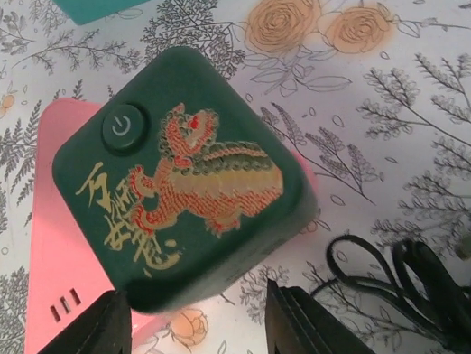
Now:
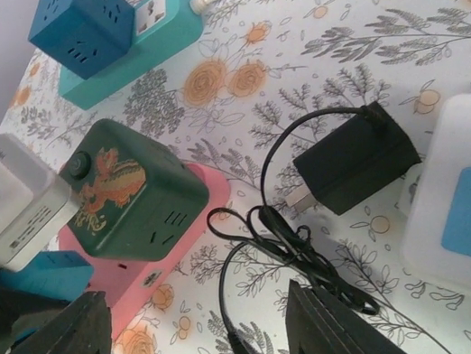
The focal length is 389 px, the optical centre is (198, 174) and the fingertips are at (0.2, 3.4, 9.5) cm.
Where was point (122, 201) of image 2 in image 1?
[222, 224]
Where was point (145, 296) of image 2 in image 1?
[161, 320]
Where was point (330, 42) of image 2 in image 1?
out of view
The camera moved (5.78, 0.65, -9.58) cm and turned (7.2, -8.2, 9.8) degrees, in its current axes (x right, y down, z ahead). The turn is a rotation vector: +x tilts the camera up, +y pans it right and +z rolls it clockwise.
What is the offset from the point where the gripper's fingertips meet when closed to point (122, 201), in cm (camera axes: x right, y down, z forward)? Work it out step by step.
Match in image 1: (222, 224)
Lens distortion: small
With the camera's turn undone = (222, 224) rotated by (-7.2, 8.2, -9.8) degrees = (293, 266)
Shift in x = 293 - 122 = 171 px
Pixels from centre = 293 - 198 = 95 px
Depth = (focal length * move right - pixels from centre * move ahead) / shift = (389 * 5.78 - 95 * (-9.58)) / 171 = (2248.42 - (-910.1)) / 171 = 3158.52 / 171 = 18.5 cm
Right of the camera = (x - centre x) * depth / focal length = (122 - 198) * 18.5 / 389 = -3.6 cm
Down from the camera = (y - centre y) * depth / focal length = (201 - 174) * 18.5 / 389 = 1.3 cm
From the fingertips = (right, down, depth) - fingertips = (-3.6, 1.3, 18.5) - (0.2, 3.4, 9.5) = (-3.8, -2.1, 9.0) cm
Between the fingers? no
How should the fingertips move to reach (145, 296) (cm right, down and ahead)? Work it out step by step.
Match in image 1: (161, 320)
Lens distortion: small
With the camera's turn undone = (161, 320) rotated by (-7.2, 8.2, -9.8) degrees = (247, 379)
Shift in x = 247 - 145 = 102 px
Pixels from centre = 247 - 198 = 49 px
Depth = (focal length * move right - pixels from centre * move ahead) / shift = (389 * 5.78 - 49 * (-9.58)) / 102 = (2248.42 - (-469.42)) / 102 = 2717.84 / 102 = 26.6 cm
Right of the camera = (x - centre x) * depth / focal length = (145 - 198) * 26.6 / 389 = -3.6 cm
Down from the camera = (y - centre y) * depth / focal length = (296 - 174) * 26.6 / 389 = 8.3 cm
From the fingertips = (right, down, depth) - fingertips = (-3.6, 8.3, 26.6) - (0.2, 3.4, 9.5) = (-3.8, 4.9, 17.1) cm
Between the fingers? no
